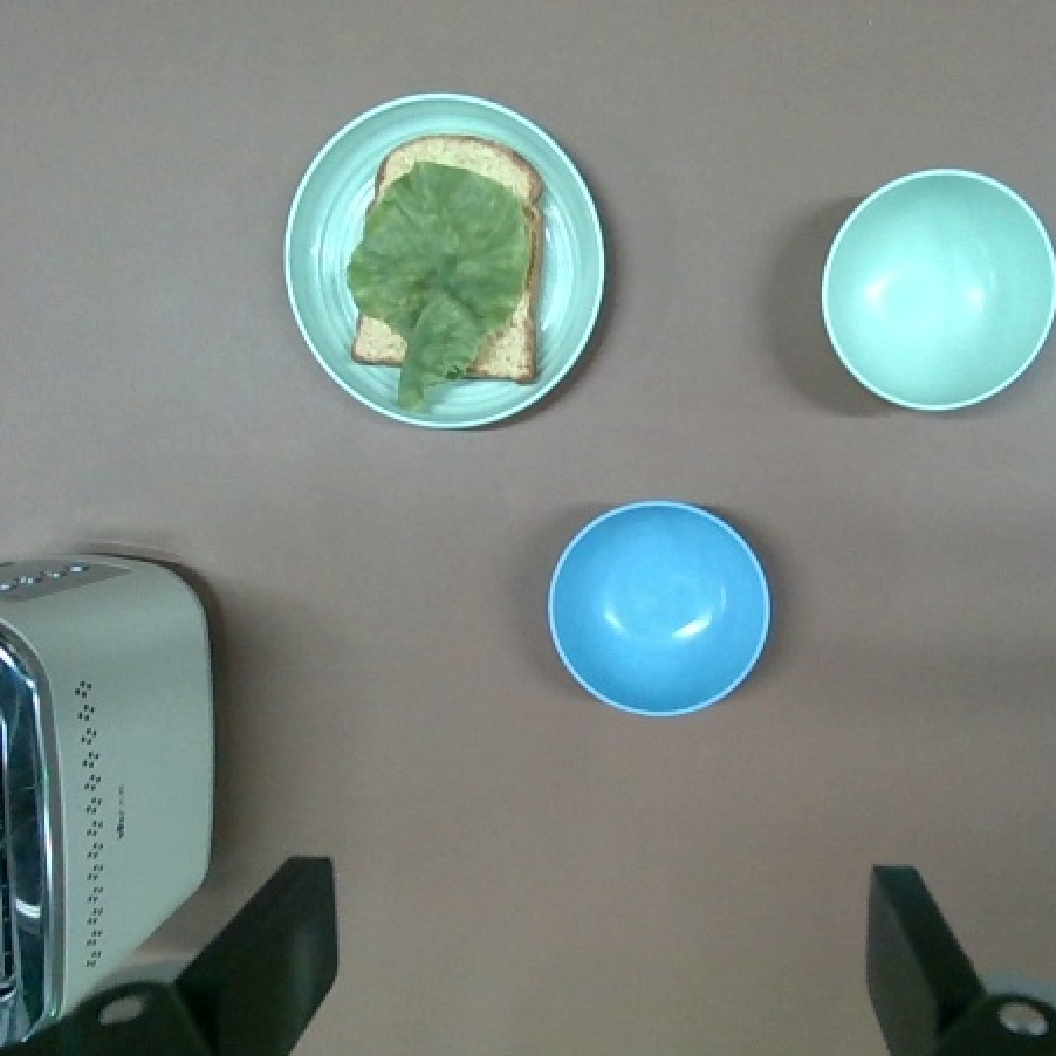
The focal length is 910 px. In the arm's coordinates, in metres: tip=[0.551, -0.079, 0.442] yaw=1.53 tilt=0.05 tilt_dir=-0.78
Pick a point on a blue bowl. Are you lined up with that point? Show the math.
Blue bowl: pixel (661, 609)
Spot straight below the gripper: (669, 581)
Error right in the image ≈ -0.005 m
Error up in the image ≈ -0.019 m
Image right, in the arm's axes = (cos(yaw), sin(yaw)) = (cos(1.53), sin(1.53)) = (0.041, 0.999)
Image up, in the arm's axes = (-sin(yaw), cos(yaw)) = (-0.999, 0.041)
Move = error right × image right + error up × image up = -0.005 × (0.041, 0.999) + (-0.019) × (-0.999, 0.041) = (0.019, -0.006) m
New position = tip + move = (0.551, -0.079) + (0.019, -0.006) = (0.570, -0.085) m
Distance to move = √(0.019² + (-0.006)²) = 0.01992 m
Lined up (within 0.02 m)? 0.01992 < 0.02, so yes
